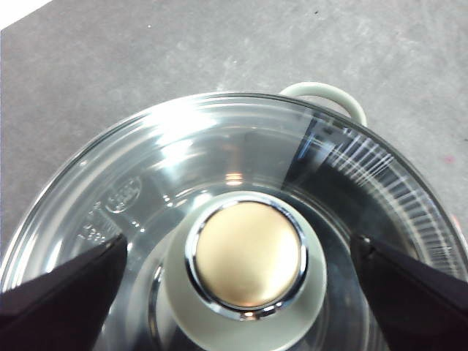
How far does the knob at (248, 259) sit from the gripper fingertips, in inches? about 0.5 in
